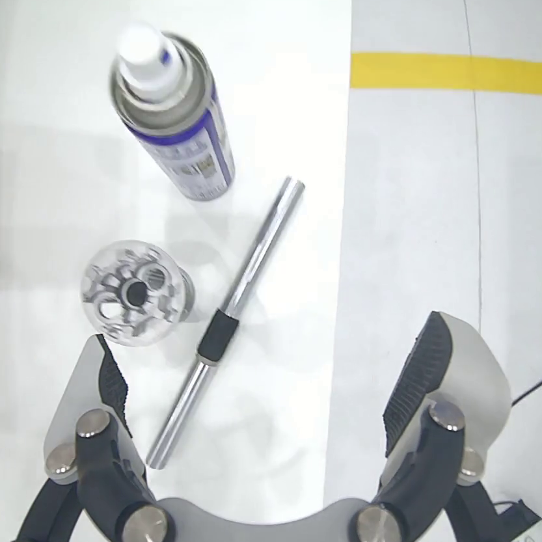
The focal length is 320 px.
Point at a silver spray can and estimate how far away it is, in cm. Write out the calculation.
Pixel: (174, 121)
Endpoints: (125, 124), (218, 101)
Size in pixels = sqrt((218 - 125)^2 + (124 - 101)^2) = 96 px
Real size ≈ 4.0 cm
Distance = focal length * real size / size in pixels = 320 * 4.0 / 96 = 13.3 cm
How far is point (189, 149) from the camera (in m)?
0.149
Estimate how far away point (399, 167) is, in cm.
77.3
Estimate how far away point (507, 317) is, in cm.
77.6
